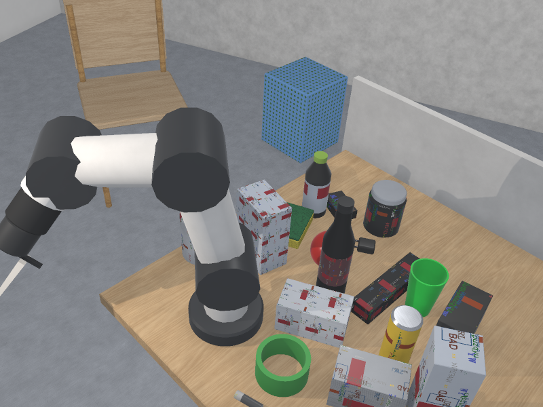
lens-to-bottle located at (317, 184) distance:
1.22 m
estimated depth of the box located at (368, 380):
0.87 m
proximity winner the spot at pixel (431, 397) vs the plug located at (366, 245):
the spot at pixel (431, 397)
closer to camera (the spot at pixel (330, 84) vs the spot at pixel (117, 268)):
the spot at pixel (117, 268)
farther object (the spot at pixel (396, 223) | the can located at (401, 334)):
the spot at pixel (396, 223)
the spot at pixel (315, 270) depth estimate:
1.16 m
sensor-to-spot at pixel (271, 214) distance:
1.05 m
